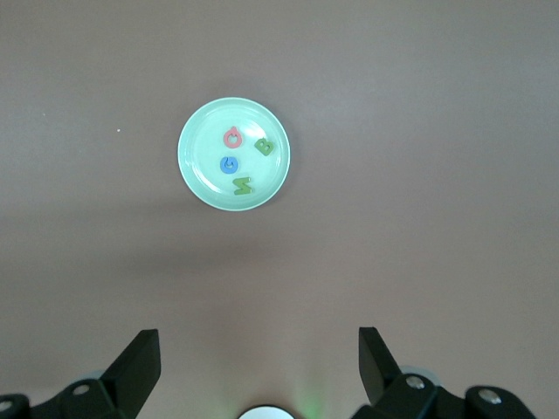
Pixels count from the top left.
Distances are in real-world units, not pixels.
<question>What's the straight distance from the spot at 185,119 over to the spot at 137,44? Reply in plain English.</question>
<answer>They're about 0.149 meters apart.</answer>
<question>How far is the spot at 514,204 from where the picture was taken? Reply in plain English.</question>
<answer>Roughly 0.641 meters.</answer>
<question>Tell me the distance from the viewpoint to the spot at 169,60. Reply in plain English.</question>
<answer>It's 0.587 meters away.</answer>
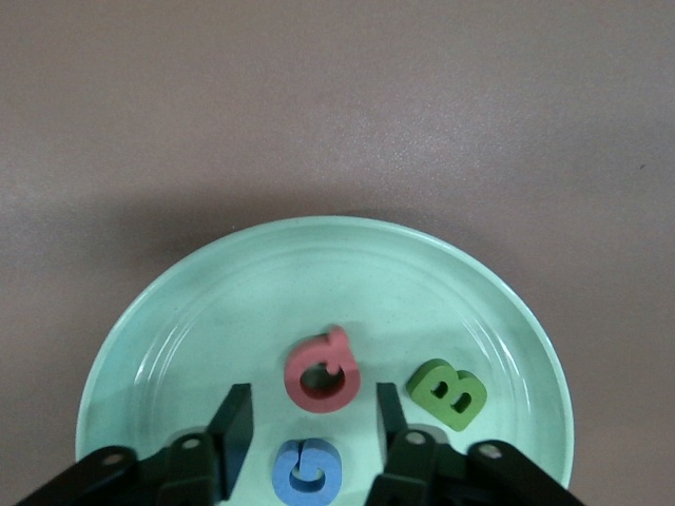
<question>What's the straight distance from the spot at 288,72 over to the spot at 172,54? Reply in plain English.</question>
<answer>They're about 0.046 meters apart.</answer>
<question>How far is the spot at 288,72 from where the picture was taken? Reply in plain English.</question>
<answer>Roughly 0.163 meters.</answer>
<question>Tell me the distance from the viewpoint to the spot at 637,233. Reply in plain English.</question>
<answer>It's 0.178 meters away.</answer>
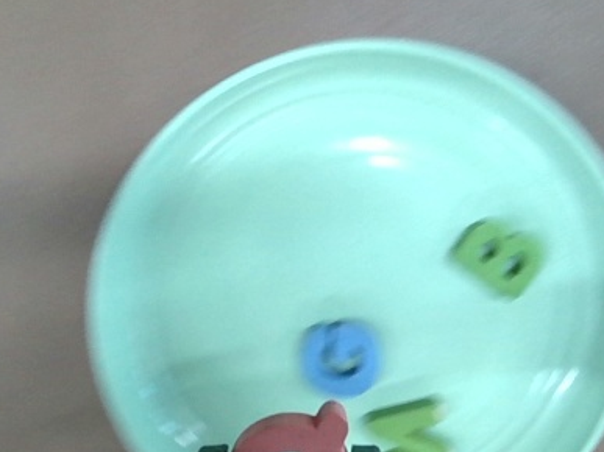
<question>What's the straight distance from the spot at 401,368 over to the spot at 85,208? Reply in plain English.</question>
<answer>They're about 0.139 meters apart.</answer>
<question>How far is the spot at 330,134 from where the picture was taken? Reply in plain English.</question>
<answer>Roughly 0.225 meters.</answer>
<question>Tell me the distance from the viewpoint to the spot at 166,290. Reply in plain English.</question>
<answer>It's 0.234 meters away.</answer>
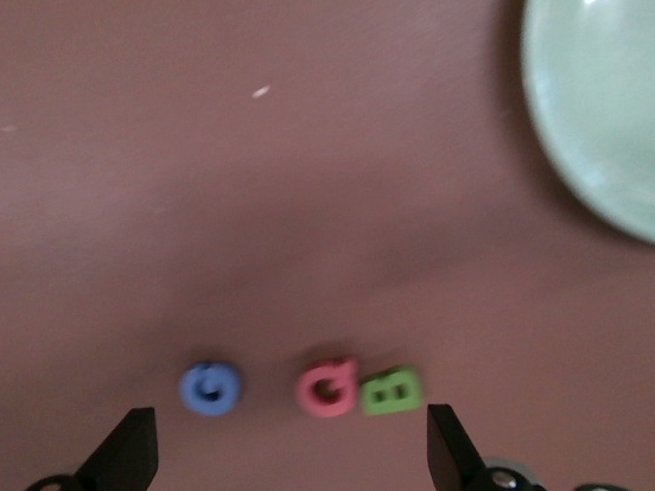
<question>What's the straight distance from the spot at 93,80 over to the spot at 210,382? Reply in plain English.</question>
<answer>They're about 0.172 meters apart.</answer>
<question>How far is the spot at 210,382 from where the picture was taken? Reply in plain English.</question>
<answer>Roughly 0.260 meters.</answer>
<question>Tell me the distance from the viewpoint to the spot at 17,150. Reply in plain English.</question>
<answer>It's 0.236 meters away.</answer>
